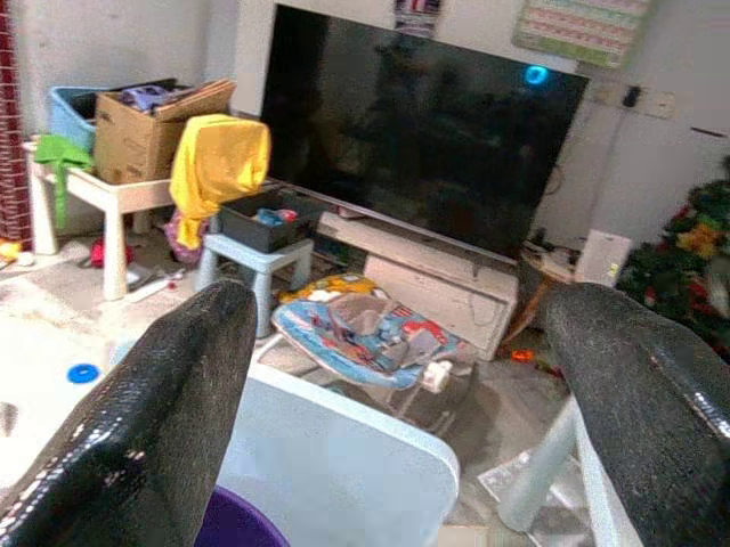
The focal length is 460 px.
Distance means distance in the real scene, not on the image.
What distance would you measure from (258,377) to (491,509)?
0.931m

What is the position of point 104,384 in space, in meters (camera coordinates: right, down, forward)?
(-0.036, 0.016, 0.065)

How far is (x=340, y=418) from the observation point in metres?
0.412

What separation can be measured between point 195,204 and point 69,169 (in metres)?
0.423

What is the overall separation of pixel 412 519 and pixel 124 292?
1425mm

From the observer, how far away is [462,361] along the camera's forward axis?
129.9cm

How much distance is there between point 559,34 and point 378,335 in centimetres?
119.7

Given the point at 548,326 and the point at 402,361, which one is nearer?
the point at 548,326

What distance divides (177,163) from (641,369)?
4.806ft

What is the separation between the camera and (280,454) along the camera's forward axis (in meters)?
0.436

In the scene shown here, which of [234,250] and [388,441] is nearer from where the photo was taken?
[388,441]

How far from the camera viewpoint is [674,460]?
6.4cm

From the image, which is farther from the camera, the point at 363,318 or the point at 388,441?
the point at 363,318

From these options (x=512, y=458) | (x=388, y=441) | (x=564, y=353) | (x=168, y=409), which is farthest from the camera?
(x=512, y=458)

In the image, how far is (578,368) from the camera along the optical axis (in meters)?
0.087

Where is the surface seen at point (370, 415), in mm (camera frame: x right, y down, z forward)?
(7, 133, 417)

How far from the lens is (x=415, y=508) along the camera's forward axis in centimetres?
41.0

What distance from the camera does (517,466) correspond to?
4.118ft

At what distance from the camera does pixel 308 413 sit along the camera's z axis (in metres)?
0.420

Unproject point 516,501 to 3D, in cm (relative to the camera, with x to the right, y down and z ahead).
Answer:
(35.7, 54.4, 107.0)

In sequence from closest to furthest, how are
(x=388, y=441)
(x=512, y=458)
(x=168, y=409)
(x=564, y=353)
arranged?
(x=168, y=409), (x=564, y=353), (x=388, y=441), (x=512, y=458)

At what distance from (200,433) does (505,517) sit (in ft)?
3.986

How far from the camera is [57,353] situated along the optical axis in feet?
4.132
